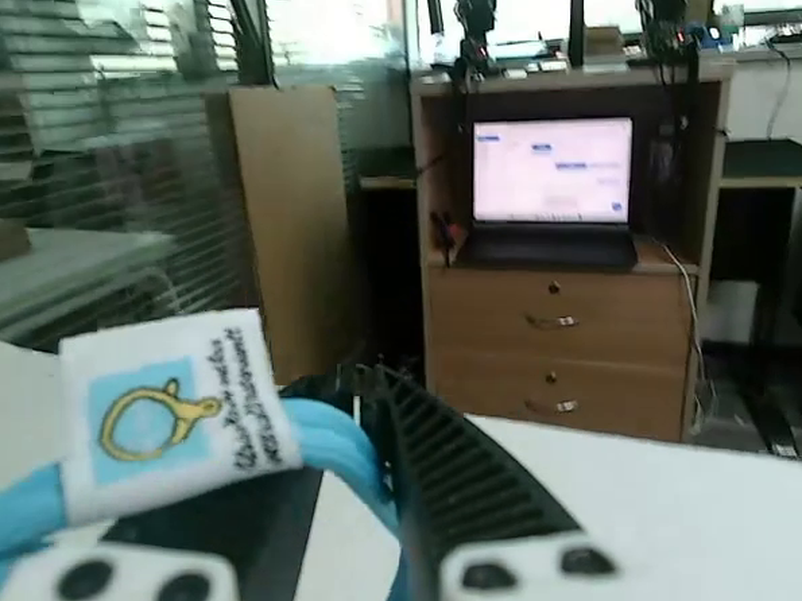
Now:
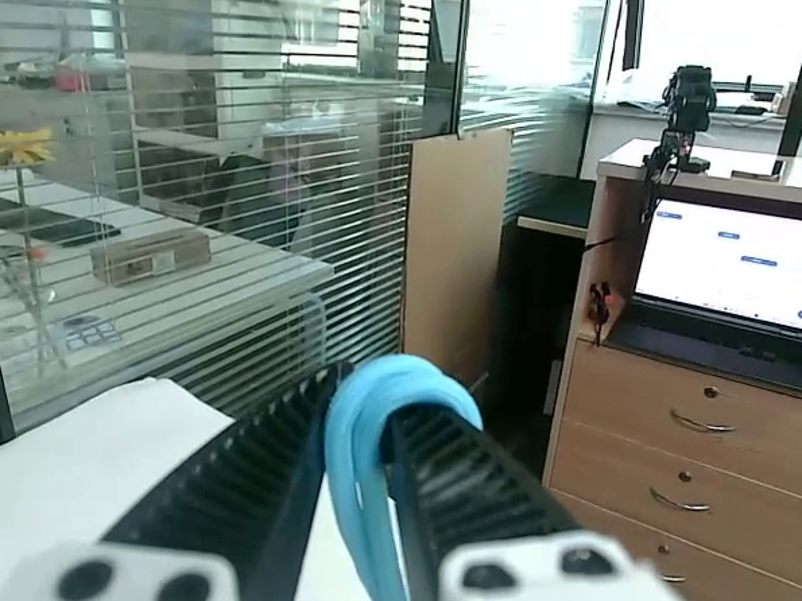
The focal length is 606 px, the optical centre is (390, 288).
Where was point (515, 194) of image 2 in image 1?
[353, 161]
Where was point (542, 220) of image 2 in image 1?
[383, 176]
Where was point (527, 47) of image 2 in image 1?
[332, 9]
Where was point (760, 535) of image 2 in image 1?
[625, 412]
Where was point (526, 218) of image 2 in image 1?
[368, 178]
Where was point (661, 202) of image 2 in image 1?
[478, 126]
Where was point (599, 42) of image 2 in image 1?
[403, 10]
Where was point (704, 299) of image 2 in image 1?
[534, 213]
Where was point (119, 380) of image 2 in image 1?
out of view
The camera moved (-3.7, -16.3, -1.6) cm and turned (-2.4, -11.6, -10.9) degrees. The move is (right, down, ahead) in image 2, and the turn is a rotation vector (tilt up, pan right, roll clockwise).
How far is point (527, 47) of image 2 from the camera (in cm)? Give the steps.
In image 1: (332, 9)
Lens distortion: small
Corrected for the turn = (332, 9) rotated by (2.4, 11.6, 10.9) degrees = (513, -20)
Shift in y = -20 - 47 = -67 px
Pixels from centre = -20 - 288 = -308 px
Depth = (focal length * move down - pixels from centre * move ahead) / shift = (606 * (-16.3) - (-308) * (-1.6)) / (-67) = (-9877.8 - 492.8) / (-67) = -10370.6 / (-67) = 154.8 cm
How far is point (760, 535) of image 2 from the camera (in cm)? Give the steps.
In image 1: (625, 412)
Lens distortion: small
Corrected for the turn = (625, 412) rotated by (2.4, 11.6, 10.9) degrees = (747, 456)
Shift in y = 456 - 535 = -79 px
Pixels from centre = 456 - 288 = 168 px
Depth = (focal length * move down - pixels from centre * move ahead) / shift = (606 * (-16.3) - 168 * (-1.6)) / (-79) = (-9877.8 - (-268.8)) / (-79) = -9609 / (-79) = 121.6 cm
